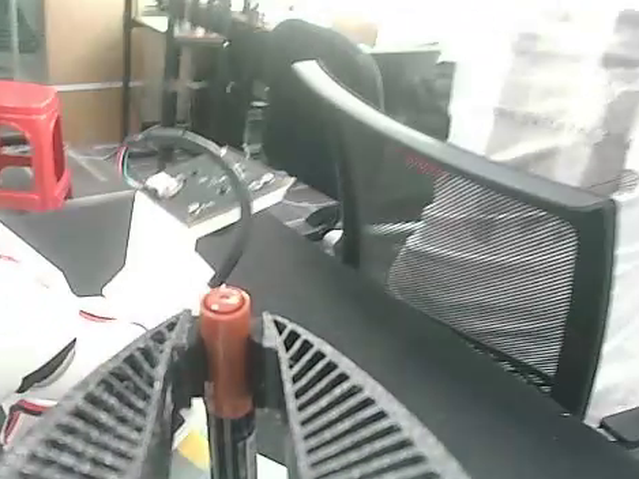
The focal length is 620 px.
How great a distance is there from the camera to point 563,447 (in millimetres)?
515

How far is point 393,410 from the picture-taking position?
0.320 ft

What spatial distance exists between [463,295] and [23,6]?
7.736 feet

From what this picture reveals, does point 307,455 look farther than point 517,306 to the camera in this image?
No

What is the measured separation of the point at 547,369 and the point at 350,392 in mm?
607

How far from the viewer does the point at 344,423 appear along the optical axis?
3.77 inches

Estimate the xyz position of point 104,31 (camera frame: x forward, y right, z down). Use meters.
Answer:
(2.444, -0.877, -0.848)

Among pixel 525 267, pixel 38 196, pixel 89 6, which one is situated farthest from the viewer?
pixel 89 6

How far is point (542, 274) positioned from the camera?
0.64 metres

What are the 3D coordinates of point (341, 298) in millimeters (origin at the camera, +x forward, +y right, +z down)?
(623, 21, 59)

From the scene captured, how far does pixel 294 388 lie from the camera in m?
0.10

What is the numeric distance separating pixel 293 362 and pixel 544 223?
22.38 inches

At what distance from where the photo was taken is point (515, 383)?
57.0 centimetres

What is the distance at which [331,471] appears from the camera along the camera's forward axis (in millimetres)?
88

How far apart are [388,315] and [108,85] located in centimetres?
226.8

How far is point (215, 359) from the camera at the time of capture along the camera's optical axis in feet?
0.41

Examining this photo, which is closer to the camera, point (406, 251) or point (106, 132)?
point (406, 251)
